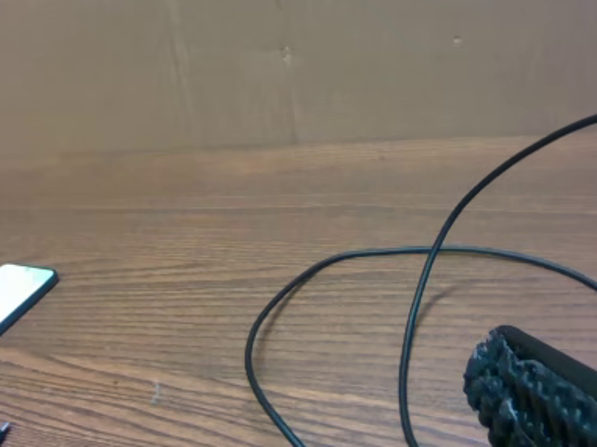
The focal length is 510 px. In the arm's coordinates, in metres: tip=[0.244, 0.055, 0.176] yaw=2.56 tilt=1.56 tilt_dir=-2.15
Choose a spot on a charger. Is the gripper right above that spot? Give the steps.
Charger: at (407, 337)
Spot straight below the gripper: below the image
Gap right in the image ~ 0.075 m
Gap up in the image ~ 0.176 m
Image right, in the arm's axes = (cos(yaw), sin(yaw)) = (cos(2.56), sin(2.56)) = (-0.836, 0.549)
Image up, in the arm's axes = (-sin(yaw), cos(yaw)) = (-0.549, -0.836)
Move = gap right * image right + gap up * image up = 0.075 * (-0.836, 0.549) + 0.176 * (-0.549, -0.836) = (-0.159, -0.106) m
Target = tip + move = (0.244, 0.055) + (-0.159, -0.106) = (0.085, -0.051) m
Distance to move = sqrt((-0.159)**2 + (-0.106)**2) = 0.191 m
Lined up (within 0.02 m)? 0.191 >= 0.02, so no
